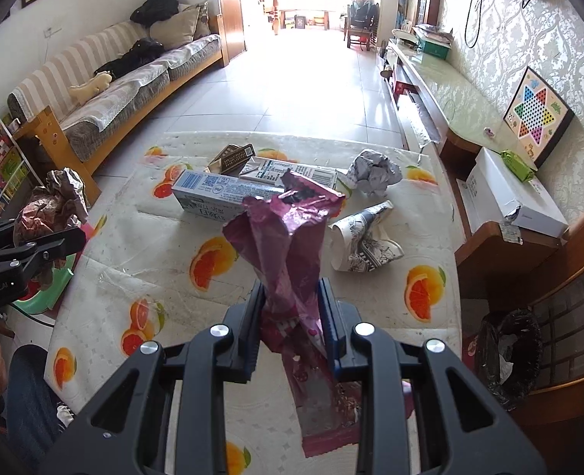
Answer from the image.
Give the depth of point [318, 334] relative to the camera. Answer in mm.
Depth: 96 mm.
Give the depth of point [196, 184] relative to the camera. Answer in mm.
Depth: 267 mm.
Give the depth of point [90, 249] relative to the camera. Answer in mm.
Depth: 272 mm.
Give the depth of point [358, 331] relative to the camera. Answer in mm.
Depth: 76 mm.
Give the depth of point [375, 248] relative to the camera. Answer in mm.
Depth: 241 mm.
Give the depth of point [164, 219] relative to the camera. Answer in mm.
Depth: 300 mm.
